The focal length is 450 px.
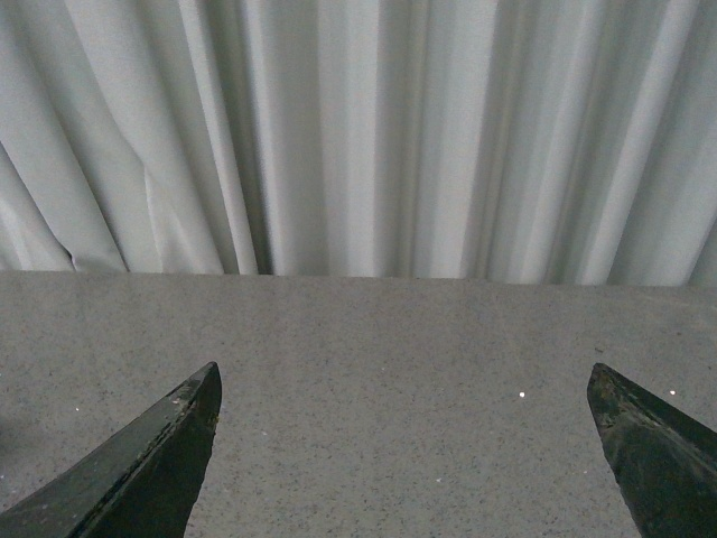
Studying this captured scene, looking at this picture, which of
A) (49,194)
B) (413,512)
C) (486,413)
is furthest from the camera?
(49,194)

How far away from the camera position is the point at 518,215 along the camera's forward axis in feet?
2.154

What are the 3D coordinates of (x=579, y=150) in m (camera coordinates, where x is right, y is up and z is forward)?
(0.300, 0.168, 0.603)

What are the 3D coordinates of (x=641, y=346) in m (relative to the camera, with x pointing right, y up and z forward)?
(0.344, -0.088, 0.539)

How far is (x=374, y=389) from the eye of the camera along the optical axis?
479 mm

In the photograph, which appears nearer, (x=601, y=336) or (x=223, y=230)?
(x=601, y=336)

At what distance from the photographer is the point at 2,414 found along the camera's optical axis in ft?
1.486

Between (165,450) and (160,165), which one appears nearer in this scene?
(165,450)

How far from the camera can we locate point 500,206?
67.9cm

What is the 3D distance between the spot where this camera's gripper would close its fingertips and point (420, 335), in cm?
46.6

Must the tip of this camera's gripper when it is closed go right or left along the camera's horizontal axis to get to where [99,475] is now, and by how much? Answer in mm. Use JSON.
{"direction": "left", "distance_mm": 46}

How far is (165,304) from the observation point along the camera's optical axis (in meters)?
0.620

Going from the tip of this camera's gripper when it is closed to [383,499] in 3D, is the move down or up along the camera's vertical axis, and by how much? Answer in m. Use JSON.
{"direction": "down", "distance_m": 0.165}

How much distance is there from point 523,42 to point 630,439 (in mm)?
588

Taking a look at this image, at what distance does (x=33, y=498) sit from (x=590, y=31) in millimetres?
612

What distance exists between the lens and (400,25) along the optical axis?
53.1 centimetres

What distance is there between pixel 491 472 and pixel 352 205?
398mm

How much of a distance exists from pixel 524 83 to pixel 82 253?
0.679 meters

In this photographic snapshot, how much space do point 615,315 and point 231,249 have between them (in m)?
0.562

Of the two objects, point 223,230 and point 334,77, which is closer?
point 334,77

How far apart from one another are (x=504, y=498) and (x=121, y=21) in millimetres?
620

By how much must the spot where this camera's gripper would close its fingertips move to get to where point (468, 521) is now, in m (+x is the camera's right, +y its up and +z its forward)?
(0.080, -0.175, 0.254)

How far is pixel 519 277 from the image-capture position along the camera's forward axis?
69.0 centimetres

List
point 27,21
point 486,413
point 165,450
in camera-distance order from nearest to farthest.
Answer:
point 165,450 → point 486,413 → point 27,21

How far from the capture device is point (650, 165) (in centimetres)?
60.5

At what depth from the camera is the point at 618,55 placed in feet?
1.804

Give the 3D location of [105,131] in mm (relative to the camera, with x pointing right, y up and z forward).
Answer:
(-342, 193, 598)
